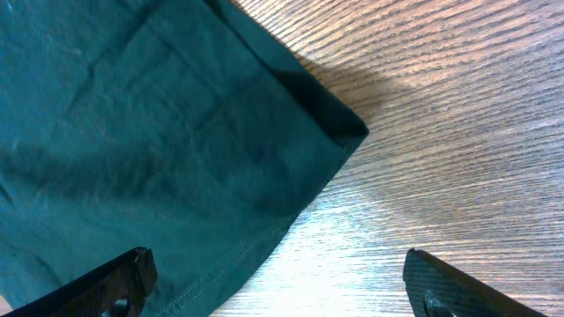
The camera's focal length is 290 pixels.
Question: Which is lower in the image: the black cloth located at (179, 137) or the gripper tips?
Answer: the gripper tips

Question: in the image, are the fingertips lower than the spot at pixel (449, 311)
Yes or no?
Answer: no

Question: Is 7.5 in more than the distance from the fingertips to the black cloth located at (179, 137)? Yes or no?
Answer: yes

